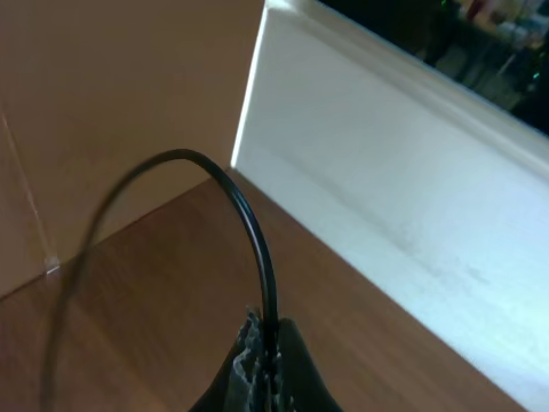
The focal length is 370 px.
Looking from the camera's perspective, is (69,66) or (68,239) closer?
(69,66)

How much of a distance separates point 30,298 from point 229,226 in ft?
1.161

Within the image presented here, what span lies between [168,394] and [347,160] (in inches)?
18.30

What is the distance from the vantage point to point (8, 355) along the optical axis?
1.676ft

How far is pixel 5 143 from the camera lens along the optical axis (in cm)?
40.8

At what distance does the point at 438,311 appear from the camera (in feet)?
2.238

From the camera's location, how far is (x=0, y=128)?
393 mm

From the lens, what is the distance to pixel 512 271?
1.822 ft

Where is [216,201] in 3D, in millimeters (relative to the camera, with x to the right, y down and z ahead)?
(-122, -9, 787)

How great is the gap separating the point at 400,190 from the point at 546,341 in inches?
12.80

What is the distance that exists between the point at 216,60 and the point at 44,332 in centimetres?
48.6

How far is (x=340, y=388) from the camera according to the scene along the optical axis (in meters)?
0.596

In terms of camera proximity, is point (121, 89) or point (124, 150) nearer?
point (121, 89)

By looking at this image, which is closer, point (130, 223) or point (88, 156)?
point (88, 156)

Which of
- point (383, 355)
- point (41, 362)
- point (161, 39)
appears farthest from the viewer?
point (383, 355)

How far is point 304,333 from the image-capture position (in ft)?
2.110

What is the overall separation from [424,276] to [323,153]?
11.32 inches

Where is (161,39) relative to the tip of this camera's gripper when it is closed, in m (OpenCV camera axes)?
(-0.146, -0.250, 0.386)

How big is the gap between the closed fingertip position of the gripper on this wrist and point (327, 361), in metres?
0.579

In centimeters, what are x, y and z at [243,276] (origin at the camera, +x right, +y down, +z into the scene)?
(-5.8, 13.0, 68.6)

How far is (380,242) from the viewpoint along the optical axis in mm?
694

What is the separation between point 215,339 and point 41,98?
1.361ft

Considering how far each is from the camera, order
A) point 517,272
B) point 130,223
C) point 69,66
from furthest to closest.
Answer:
1. point 130,223
2. point 517,272
3. point 69,66

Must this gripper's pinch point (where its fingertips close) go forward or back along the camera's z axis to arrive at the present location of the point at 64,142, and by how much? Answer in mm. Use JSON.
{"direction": "forward", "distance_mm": 372}

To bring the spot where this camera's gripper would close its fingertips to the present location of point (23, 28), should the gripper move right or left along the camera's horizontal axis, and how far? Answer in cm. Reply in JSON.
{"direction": "left", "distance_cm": 23.6}

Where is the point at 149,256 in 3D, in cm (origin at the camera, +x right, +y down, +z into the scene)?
(-22.3, 9.1, 66.2)

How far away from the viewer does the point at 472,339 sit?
2.164 ft
